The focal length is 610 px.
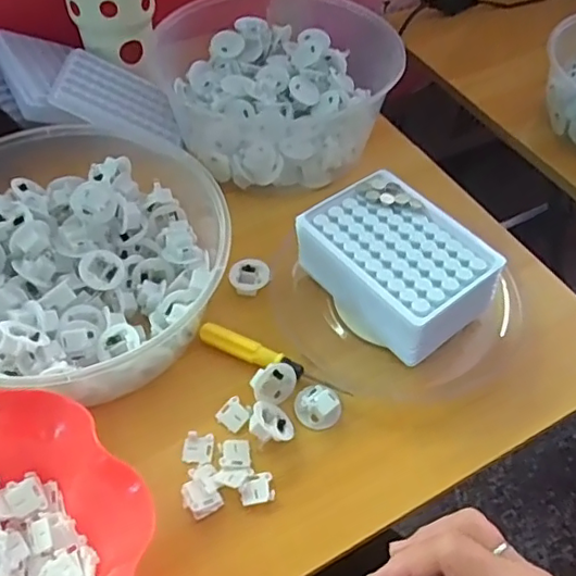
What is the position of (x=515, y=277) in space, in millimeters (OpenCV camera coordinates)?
(186, -8, 495)

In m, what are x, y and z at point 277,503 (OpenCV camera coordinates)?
(-0.007, 0.138, 0.387)

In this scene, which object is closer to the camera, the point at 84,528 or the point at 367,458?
the point at 84,528

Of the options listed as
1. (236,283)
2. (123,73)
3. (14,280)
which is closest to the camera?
(14,280)

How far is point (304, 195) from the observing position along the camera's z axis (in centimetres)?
56.8

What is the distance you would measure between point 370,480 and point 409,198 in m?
0.216

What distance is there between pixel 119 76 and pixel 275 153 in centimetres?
18.7

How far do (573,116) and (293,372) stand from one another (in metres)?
0.445

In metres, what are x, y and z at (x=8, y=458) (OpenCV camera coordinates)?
(-0.171, 0.104, 0.370)

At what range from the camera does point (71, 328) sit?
424 mm

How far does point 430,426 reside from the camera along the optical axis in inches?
16.20

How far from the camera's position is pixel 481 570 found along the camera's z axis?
29.2 cm

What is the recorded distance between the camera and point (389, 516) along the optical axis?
382mm

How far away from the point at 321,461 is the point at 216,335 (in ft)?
0.396

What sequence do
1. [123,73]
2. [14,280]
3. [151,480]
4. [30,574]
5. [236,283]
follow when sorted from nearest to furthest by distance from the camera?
[30,574]
[151,480]
[14,280]
[236,283]
[123,73]

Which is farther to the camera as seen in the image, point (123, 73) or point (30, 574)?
point (123, 73)

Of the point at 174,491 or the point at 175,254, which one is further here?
the point at 175,254

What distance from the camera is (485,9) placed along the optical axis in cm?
88.6

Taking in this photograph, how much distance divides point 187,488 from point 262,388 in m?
0.086

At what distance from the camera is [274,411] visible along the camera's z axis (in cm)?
41.8

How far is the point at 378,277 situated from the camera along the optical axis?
43.0cm

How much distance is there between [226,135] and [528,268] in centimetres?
29.3

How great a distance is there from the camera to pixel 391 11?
2.834 feet
